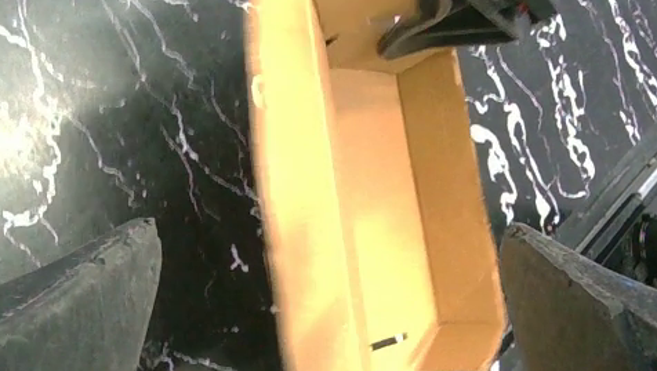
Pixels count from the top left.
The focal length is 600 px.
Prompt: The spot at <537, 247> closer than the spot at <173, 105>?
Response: yep

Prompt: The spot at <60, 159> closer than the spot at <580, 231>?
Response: yep

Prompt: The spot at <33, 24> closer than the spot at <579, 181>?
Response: yep

